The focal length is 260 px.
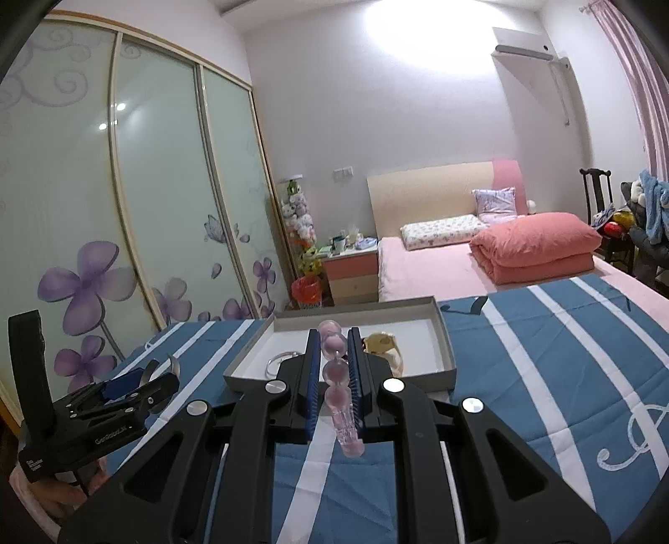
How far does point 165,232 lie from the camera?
110.1cm

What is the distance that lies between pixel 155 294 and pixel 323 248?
1.502 m

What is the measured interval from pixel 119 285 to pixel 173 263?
1.272 feet

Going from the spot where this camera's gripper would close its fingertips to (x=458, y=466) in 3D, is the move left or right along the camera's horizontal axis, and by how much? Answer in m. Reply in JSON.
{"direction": "right", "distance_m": 0.033}

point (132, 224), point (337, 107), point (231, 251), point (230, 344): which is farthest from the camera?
point (337, 107)

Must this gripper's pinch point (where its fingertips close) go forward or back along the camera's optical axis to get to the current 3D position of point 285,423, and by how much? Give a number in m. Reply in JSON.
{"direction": "back", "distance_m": 0.066}

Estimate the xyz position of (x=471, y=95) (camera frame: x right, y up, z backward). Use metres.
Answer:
(1.279, 1.644, -1.734)

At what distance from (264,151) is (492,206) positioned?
2.148 m

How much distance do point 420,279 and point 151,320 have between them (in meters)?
1.346

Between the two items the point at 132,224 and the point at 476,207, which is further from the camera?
the point at 476,207

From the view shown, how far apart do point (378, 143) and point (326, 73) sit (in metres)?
0.880

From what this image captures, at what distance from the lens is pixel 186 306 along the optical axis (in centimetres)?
118.8

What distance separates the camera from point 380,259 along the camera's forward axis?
186.6 centimetres

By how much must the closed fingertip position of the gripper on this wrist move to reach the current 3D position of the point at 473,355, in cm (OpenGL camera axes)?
(19.8, -8.3, -18.7)

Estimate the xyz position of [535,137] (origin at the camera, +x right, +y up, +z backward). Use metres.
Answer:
(1.983, 1.323, -1.697)

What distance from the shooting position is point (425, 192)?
6.788 ft

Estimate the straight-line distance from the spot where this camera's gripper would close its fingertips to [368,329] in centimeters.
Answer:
33.8

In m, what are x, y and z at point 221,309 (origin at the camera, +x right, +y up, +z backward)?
(-0.696, -0.232, -1.477)

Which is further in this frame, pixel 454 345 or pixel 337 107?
pixel 337 107

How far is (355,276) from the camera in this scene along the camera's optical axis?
2.132 m

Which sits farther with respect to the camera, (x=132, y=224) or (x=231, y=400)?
(x=132, y=224)

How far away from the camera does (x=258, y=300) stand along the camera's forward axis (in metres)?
1.865

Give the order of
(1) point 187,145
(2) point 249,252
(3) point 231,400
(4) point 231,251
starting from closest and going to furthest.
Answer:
(3) point 231,400 < (1) point 187,145 < (4) point 231,251 < (2) point 249,252

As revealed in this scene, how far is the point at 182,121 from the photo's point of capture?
1202mm

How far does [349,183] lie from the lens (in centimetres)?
223.5

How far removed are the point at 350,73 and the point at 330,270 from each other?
187.8 centimetres

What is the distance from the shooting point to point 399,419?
62mm
